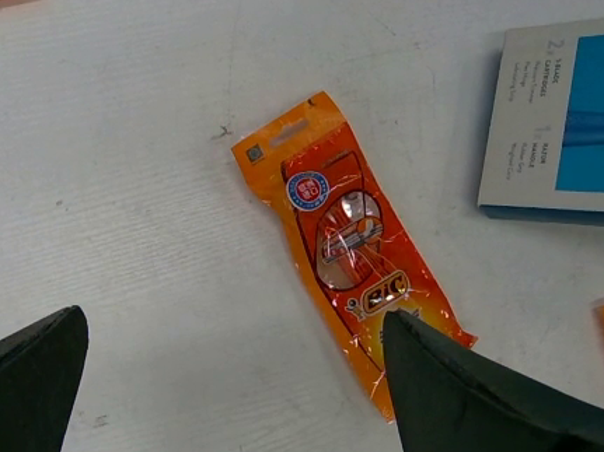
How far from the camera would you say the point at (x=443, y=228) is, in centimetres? About 35.6cm.
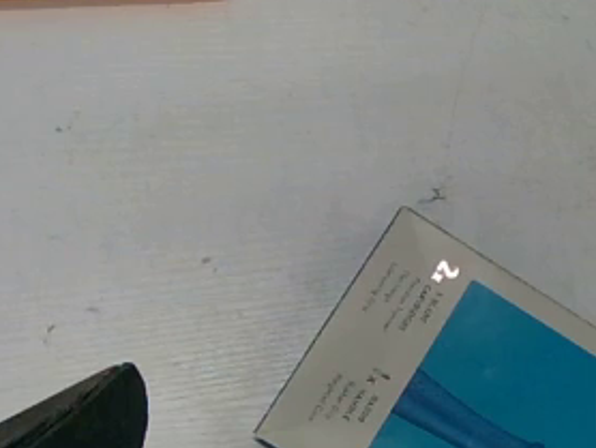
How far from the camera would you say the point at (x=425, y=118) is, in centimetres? About 39.6cm.
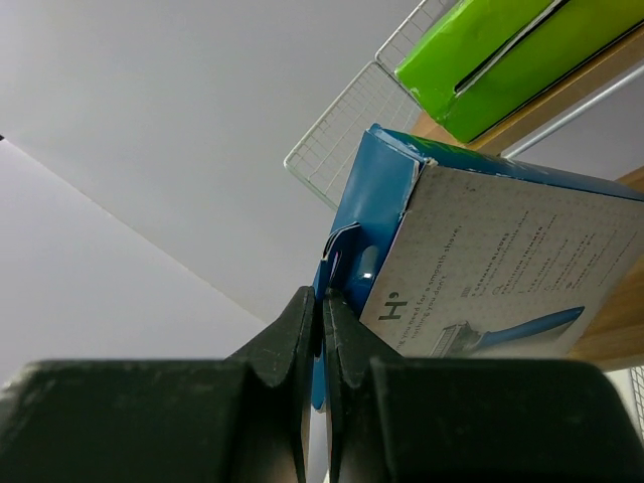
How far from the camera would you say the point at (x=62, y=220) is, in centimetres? About 78.2cm.
